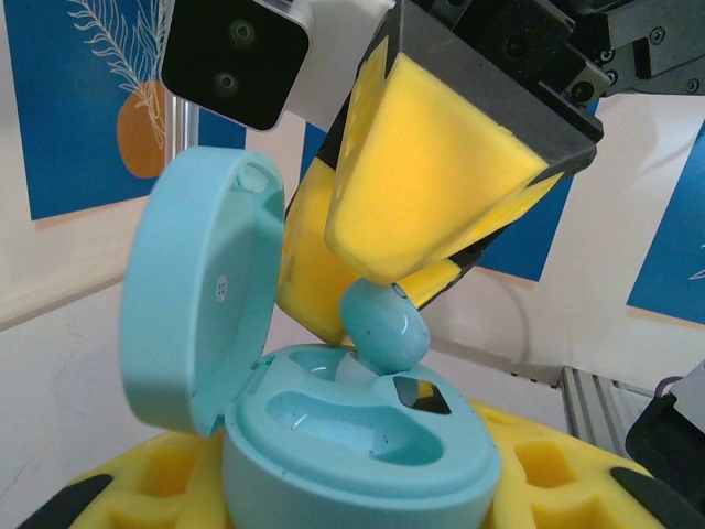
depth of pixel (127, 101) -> approximately 668 millimetres
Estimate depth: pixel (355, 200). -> approximately 76 millimetres
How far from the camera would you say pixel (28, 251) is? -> approximately 578 millimetres
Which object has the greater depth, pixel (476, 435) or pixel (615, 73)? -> pixel (615, 73)
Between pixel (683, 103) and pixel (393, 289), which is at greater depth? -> pixel (683, 103)
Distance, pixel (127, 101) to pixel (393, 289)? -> approximately 733 millimetres
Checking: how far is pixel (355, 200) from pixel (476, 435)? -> approximately 42 millimetres
